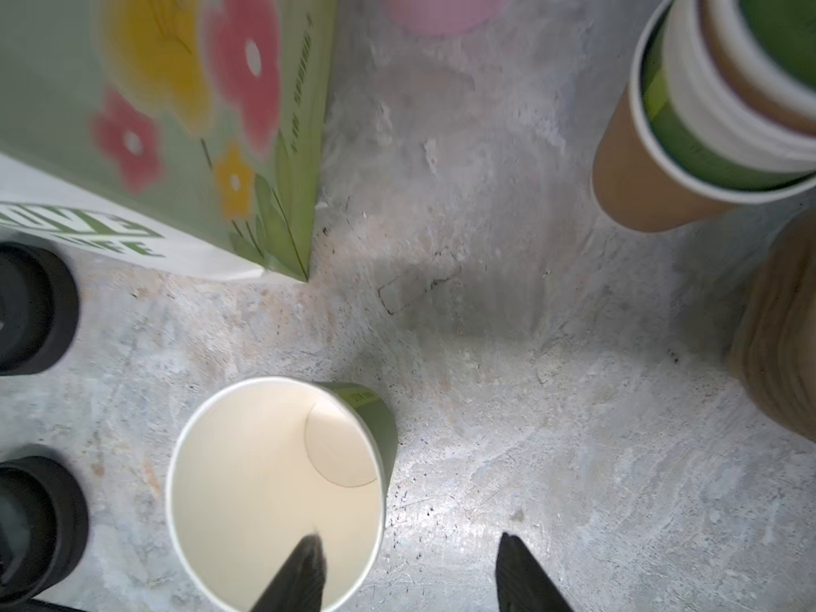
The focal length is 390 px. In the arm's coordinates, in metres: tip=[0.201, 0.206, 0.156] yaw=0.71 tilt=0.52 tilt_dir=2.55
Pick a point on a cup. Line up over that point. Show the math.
Cup: at (326, 432)
Going straight down, the gripper lands at: (439, 430)
Error right in the picture ≈ -0.074 m
Error up in the picture ≈ -0.002 m
Picture right, in the arm's axes = (cos(yaw), sin(yaw)) = (cos(0.71), sin(0.71)) = (0.758, 0.652)
Picture up, in the arm's axes = (-sin(yaw), cos(yaw)) = (-0.652, 0.758)
Move = error right × picture right + error up × picture up = -0.074 × (0.758, 0.652) + (-0.002) × (-0.652, 0.758) = (-0.055, -0.050) m
Goal = tip + move = (0.201, 0.206) + (-0.055, -0.050) = (0.146, 0.156) m
Length of the move = √((-0.055)² + (-0.050)²) = 0.074 m
Already lined up (within 0.02 m)? 0.074 ≥ 0.02, so no
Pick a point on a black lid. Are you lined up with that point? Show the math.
Black lid: at (6, 289)
Going straight down, the gripper lands at: (439, 430)
Error right in the picture ≈ -0.289 m
Error up in the picture ≈ 0.087 m
Picture right, in the arm's axes = (cos(yaw), sin(yaw)) = (cos(0.71), sin(0.71)) = (0.758, 0.652)
Picture up, in the arm's axes = (-sin(yaw), cos(yaw)) = (-0.652, 0.758)
Move = error right × picture right + error up × picture up = -0.289 × (0.758, 0.652) + 0.087 × (-0.652, 0.758) = (-0.276, -0.122) m
Goal = tip + move = (0.201, 0.206) + (-0.276, -0.122) = (-0.075, 0.084) m
Length of the move = √((-0.276)² + (-0.122)²) = 0.302 m
Lined up (within 0.02 m)? 0.302 ≥ 0.02, so no
